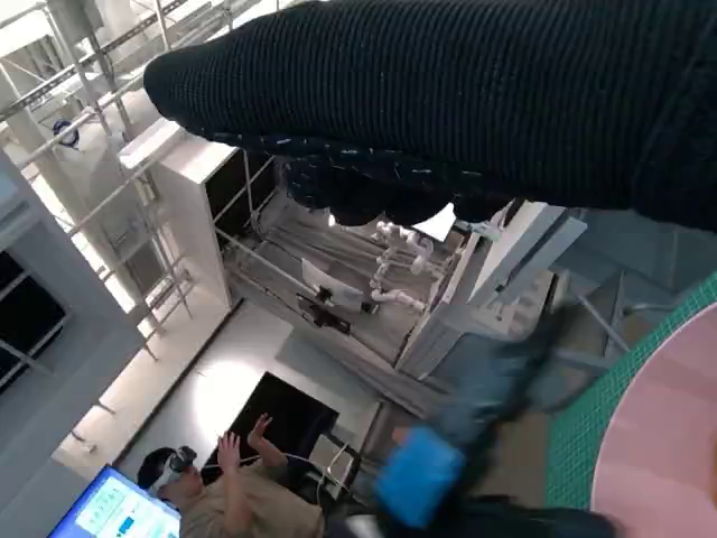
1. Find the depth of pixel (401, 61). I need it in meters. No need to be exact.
About 0.06 meters
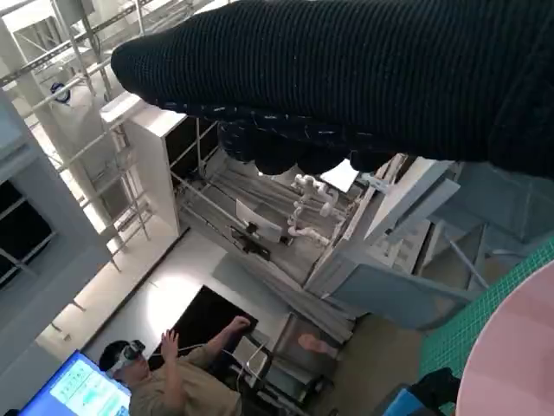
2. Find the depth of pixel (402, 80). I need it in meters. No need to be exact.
About 0.06 meters
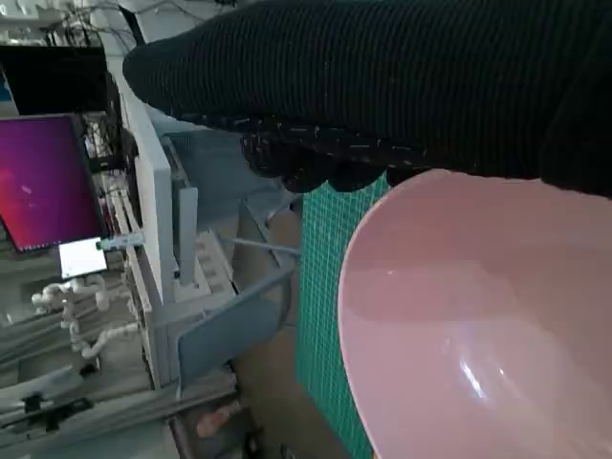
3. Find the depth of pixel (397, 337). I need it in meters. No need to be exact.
About 0.24 meters
